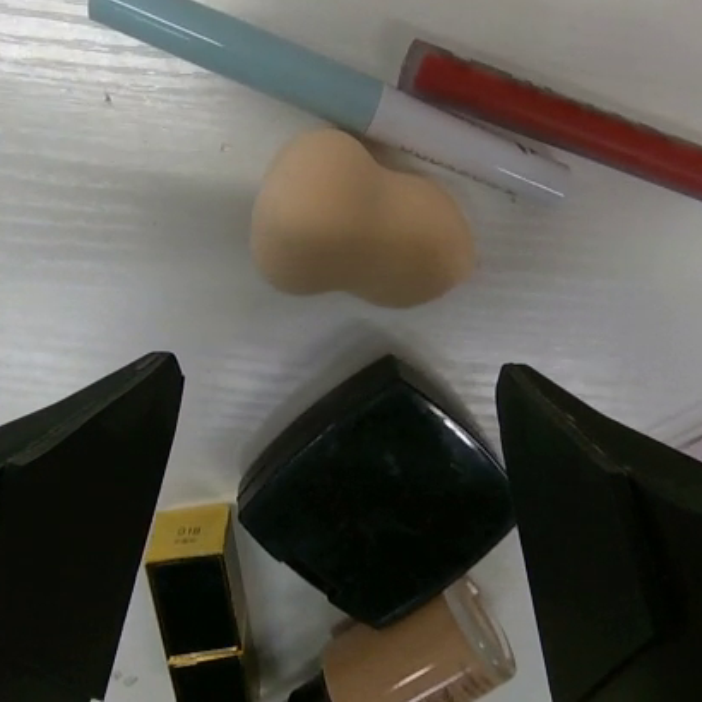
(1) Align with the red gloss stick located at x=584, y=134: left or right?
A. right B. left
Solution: A
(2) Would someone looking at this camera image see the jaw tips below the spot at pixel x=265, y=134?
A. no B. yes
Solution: B
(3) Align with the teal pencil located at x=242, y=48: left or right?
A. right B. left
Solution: B
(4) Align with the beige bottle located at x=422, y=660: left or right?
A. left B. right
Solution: B
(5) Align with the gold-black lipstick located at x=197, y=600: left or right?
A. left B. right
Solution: A
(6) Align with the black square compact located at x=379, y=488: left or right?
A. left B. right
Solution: B
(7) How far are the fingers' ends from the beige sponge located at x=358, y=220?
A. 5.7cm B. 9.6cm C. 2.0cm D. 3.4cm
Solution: D
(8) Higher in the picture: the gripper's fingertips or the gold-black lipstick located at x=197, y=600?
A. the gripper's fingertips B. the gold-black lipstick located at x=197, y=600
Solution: A
